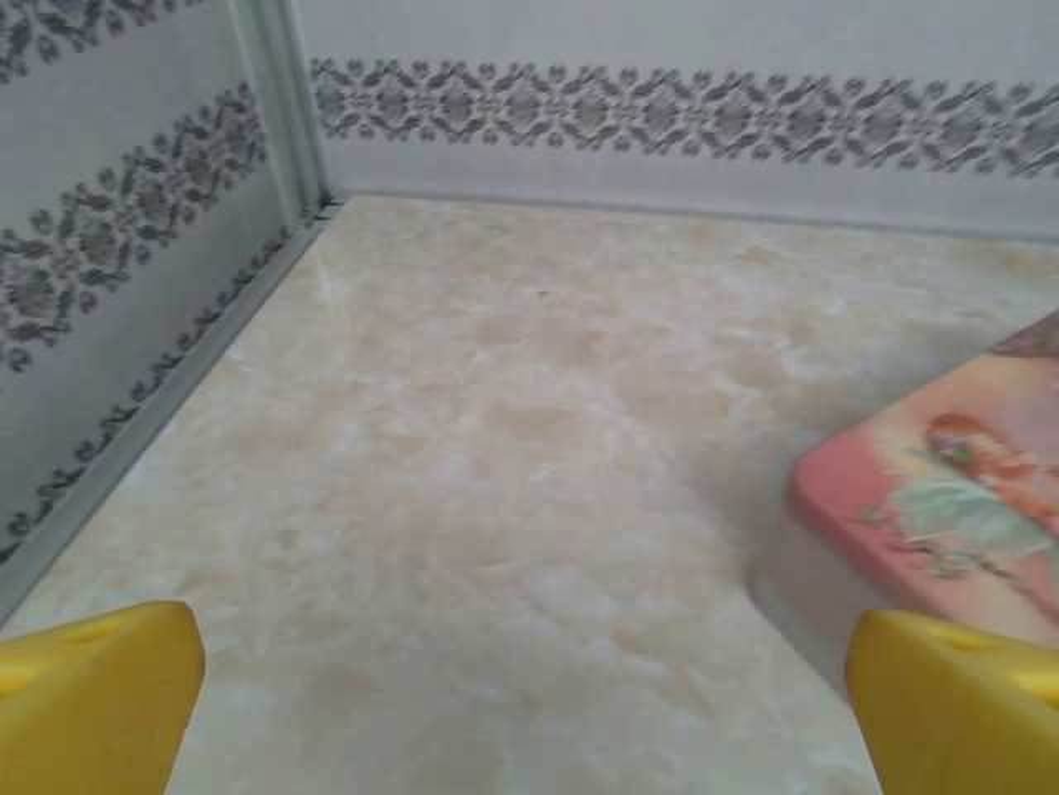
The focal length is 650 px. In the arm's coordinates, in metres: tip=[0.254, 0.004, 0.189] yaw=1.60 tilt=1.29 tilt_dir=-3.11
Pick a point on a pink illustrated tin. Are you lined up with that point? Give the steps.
Pink illustrated tin: at (952, 497)
Going straight down, the gripper lands: below the picture
Error right in the picture ~ 0.154 m
Error up in the picture ~ 0.104 m
Picture right, in the arm's axes = (cos(yaw), sin(yaw)) = (cos(1.60), sin(1.60)) = (-0.029, 1.000)
Picture up, in the arm's axes = (-sin(yaw), cos(yaw)) = (-1.000, -0.029)
Move = error right * picture right + error up * picture up = 0.154 * (-0.029, 1.000) + 0.104 * (-1.000, -0.029) = (-0.108, 0.151) m
Target = tip + move = (0.254, 0.004) + (-0.108, 0.151) = (0.146, 0.155) m
Distance to move = sqrt((-0.108)**2 + 0.151**2) = 0.186 m
Lined up (within 0.02 m)? 0.186 >= 0.02, so no
